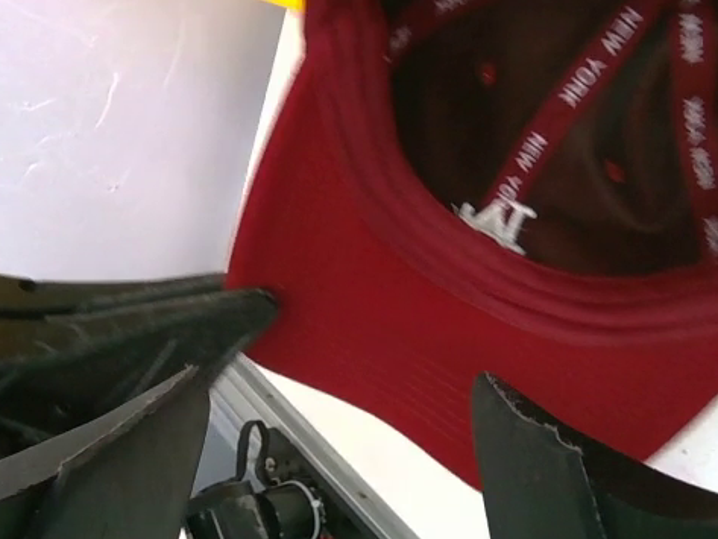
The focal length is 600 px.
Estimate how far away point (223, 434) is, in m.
0.76
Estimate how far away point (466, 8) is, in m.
0.21
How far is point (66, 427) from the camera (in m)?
0.20
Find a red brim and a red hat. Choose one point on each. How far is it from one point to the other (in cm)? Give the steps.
Red brim: pixel (368, 331), depth ~ 24.3 cm
Red hat: pixel (553, 169), depth ~ 23.5 cm
Gap in the image plane ~ 9.8 cm
Depth gap = 24.3 - 23.5 = 0.8 cm
Straight-line distance = sqrt(gap in the image plane**2 + depth gap**2) = sqrt(9.8**2 + 0.8**2) = 9.8 cm
